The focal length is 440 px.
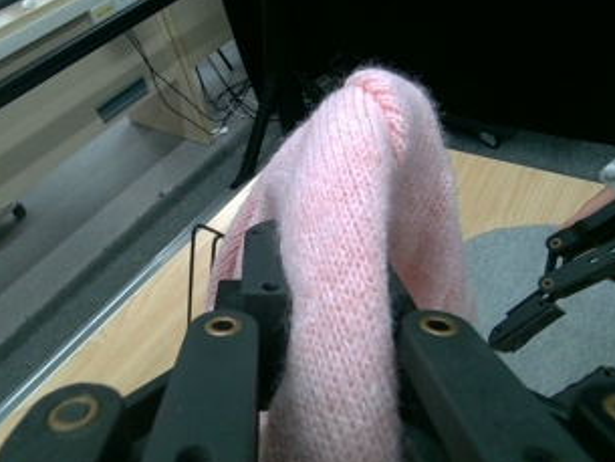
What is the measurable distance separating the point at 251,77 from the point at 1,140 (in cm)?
85.0

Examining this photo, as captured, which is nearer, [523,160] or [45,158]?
[45,158]

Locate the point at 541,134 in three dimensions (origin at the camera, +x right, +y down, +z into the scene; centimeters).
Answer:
(74.0, -30.9, 147.7)

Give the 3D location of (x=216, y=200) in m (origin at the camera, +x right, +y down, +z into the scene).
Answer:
(-0.329, -0.109, 1.552)

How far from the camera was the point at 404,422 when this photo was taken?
7.5 centimetres

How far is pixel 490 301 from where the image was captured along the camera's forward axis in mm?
475

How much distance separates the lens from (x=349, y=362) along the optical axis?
7.4 cm

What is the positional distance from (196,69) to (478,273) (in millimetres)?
1510

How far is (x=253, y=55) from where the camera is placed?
1.536 m

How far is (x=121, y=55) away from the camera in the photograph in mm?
1384

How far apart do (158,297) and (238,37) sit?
46.99 inches

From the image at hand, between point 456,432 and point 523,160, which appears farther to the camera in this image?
point 523,160

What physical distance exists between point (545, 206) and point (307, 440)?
0.563 metres

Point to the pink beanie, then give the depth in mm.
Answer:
(355, 243), 82 mm

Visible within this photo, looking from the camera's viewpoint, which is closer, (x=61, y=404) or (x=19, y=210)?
(x=61, y=404)

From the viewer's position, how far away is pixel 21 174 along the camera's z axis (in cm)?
123.1

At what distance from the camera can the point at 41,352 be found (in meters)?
1.209

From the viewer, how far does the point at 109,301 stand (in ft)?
4.264
